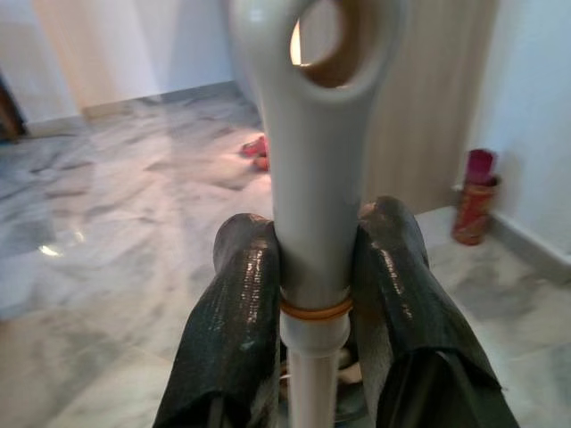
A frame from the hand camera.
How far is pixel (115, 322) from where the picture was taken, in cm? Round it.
About 102 centimeters.

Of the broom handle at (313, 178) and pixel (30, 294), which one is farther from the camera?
Pixel (30, 294).

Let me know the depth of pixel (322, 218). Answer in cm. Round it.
About 8 centimeters.

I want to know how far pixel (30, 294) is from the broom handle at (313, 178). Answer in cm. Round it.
About 138 centimeters.

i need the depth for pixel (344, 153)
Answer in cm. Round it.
About 7 centimeters.

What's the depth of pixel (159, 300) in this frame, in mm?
About 1079 millimeters.

